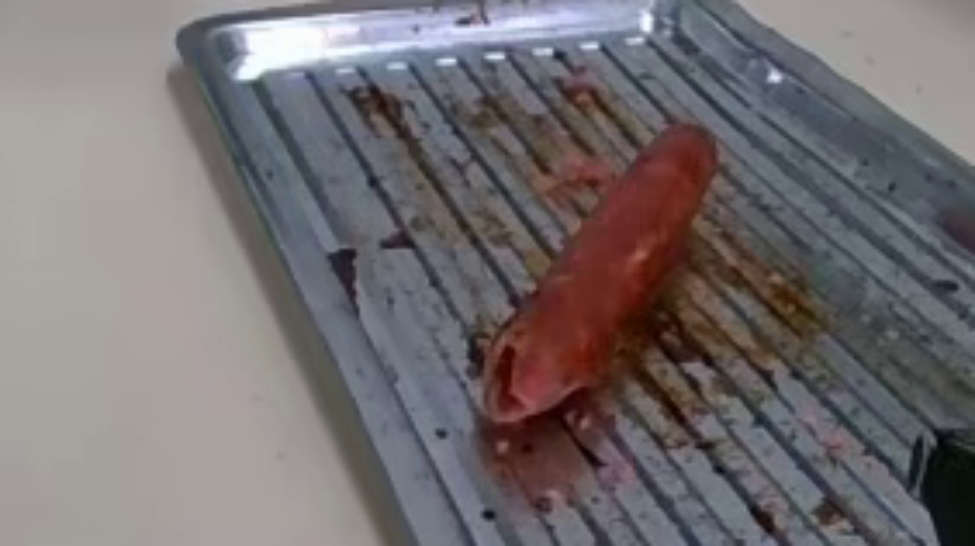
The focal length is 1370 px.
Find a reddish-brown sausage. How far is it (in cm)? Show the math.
Position in the image: (548, 354)
Edges: (565, 250), (642, 308)
Size in pixels = √((642 - 565)² + (308 - 250)²) = 96 px
Actual size ≈ 1.7 cm
Depth = focal length · actual size / size in pixels = 1370 · 1.7 / 96 = 24.3 cm
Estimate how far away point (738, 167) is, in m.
0.295
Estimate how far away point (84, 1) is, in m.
0.365
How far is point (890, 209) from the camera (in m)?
0.283
